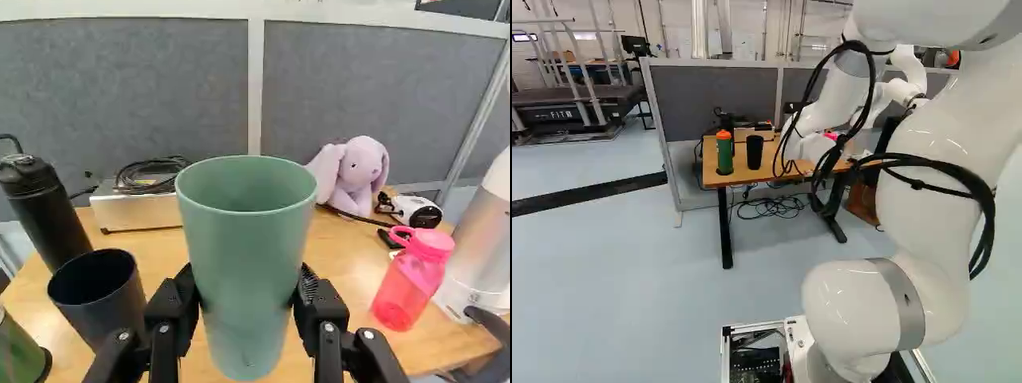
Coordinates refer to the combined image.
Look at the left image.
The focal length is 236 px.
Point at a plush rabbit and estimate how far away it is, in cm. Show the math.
Position in the image: (354, 176)
Opposite edges: (335, 208), (356, 136)
Apparent span = sqrt((356 - 335)^2 + (208 - 136)^2) = 75 px
True span: about 19.0 cm
Distance from the camera = focal length * true span / apparent span = 236 * 19.0 / 75 = 59.8 cm
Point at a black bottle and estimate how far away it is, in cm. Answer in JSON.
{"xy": [46, 208], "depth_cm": 34.2}
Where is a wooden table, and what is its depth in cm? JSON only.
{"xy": [370, 350], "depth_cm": 11.0}
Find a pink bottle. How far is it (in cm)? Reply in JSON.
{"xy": [412, 277], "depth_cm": 33.3}
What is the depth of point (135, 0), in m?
0.510
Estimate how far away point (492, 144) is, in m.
0.936
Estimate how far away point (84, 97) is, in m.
0.594
